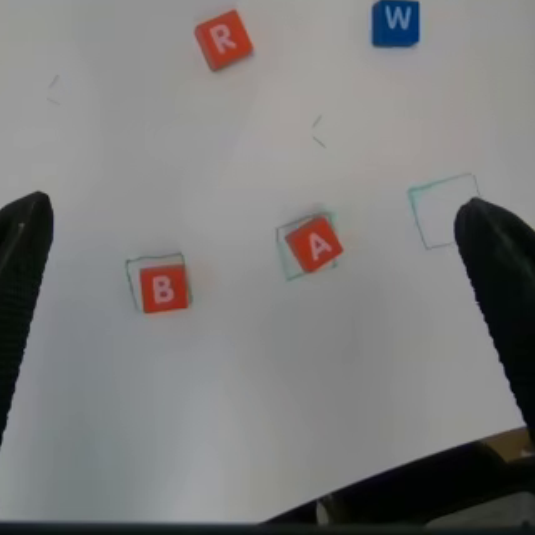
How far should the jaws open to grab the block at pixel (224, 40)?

1.3 in.

